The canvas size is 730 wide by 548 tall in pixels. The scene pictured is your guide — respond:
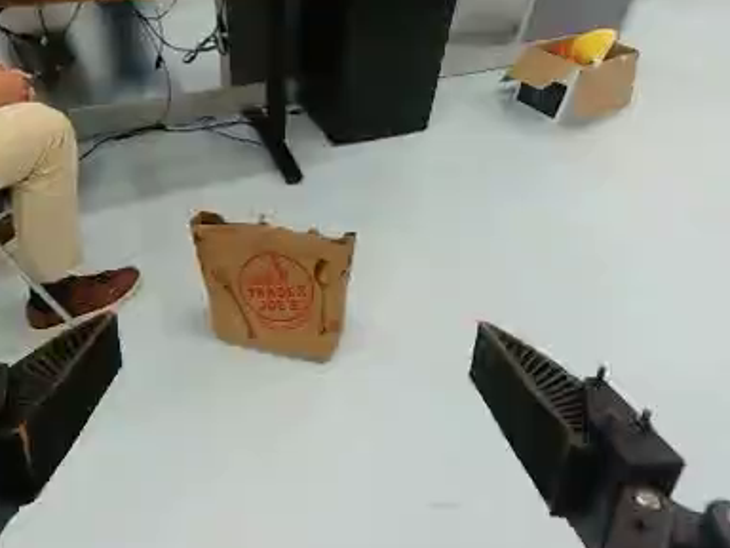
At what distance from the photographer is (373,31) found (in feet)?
5.164

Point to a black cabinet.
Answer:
[384, 18]

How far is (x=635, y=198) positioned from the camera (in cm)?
181.8

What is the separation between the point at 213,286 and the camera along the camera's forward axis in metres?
1.050

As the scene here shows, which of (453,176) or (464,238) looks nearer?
(464,238)

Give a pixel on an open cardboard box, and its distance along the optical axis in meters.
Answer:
[595, 92], 2.127 meters

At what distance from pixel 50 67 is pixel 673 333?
2.152 m

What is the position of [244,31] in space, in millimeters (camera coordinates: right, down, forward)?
(-495, -1000, 1740)

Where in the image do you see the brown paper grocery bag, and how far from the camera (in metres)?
(274,292), 1.051 metres

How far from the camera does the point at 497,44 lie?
97.34 inches

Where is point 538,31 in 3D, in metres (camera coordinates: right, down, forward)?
(0.946, -1.335, 2.543)

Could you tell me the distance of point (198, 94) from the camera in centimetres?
182.1

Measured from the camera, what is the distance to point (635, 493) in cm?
12.3

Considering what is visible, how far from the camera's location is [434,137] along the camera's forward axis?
1.981 m

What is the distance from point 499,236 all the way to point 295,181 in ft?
2.371

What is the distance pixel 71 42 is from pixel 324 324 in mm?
1376

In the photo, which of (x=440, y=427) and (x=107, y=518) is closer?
(x=107, y=518)

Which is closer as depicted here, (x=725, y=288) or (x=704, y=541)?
(x=704, y=541)

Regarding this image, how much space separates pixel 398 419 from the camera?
1.080m

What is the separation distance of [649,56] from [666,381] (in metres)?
2.524
